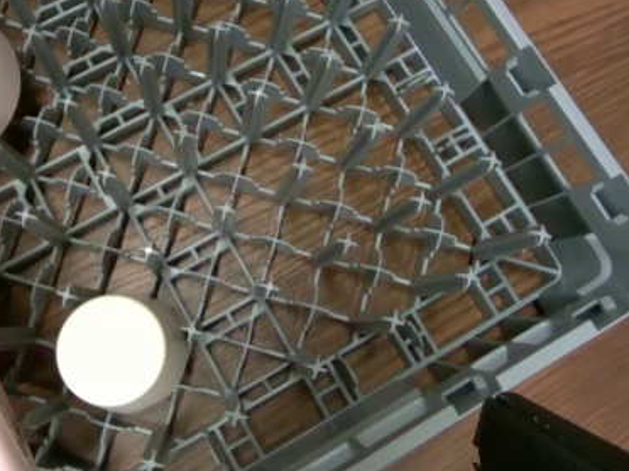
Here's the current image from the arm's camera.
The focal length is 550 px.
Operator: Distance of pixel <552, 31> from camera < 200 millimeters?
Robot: no
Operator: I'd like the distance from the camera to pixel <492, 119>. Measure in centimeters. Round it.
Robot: 42 centimeters
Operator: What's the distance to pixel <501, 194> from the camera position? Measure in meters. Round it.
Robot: 0.44 meters
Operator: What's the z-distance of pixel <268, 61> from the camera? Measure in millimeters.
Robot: 422 millimeters
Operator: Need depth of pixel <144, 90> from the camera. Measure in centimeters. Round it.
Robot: 37 centimeters
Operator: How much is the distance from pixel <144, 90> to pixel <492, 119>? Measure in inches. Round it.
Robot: 10 inches
